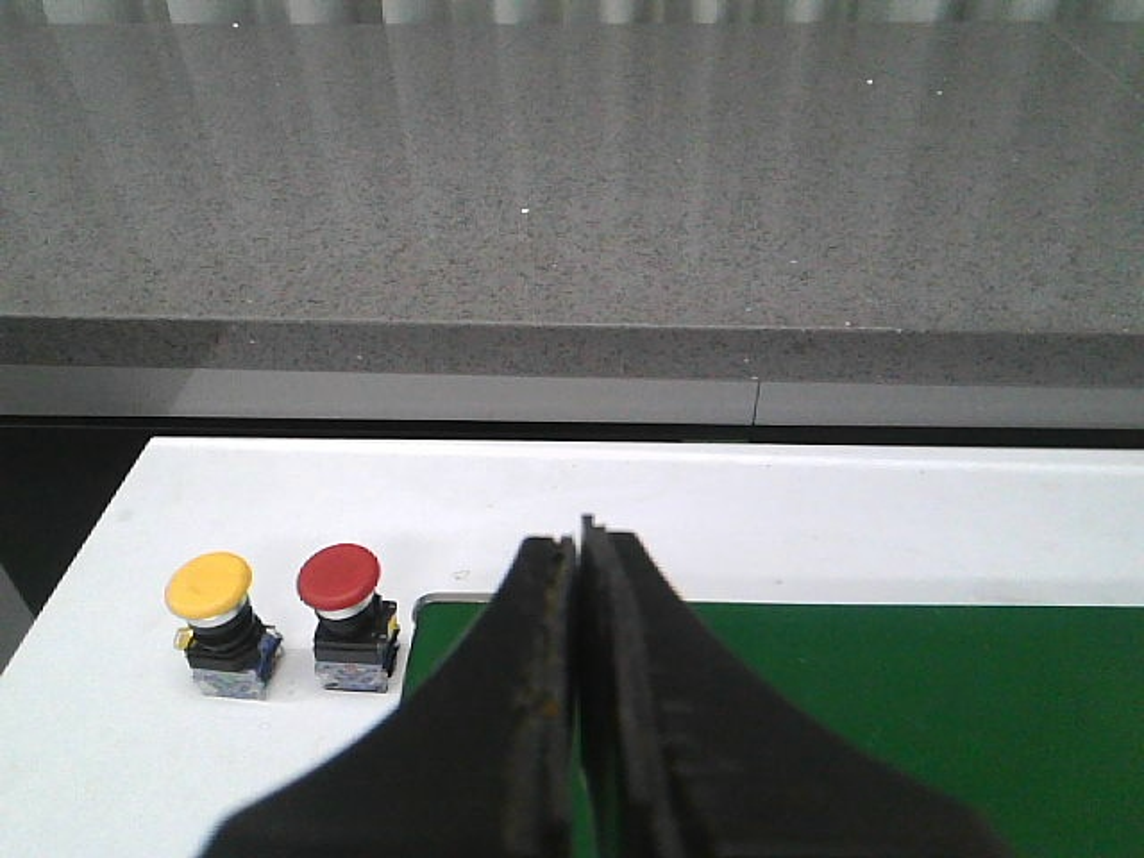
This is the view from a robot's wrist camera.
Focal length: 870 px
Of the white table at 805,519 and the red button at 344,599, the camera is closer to the red button.
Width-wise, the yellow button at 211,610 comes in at 1.5 in.
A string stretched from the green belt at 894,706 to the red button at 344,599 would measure 9.6 in.
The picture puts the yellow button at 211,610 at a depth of 16.0 in.
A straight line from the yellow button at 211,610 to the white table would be 13.2 in long.
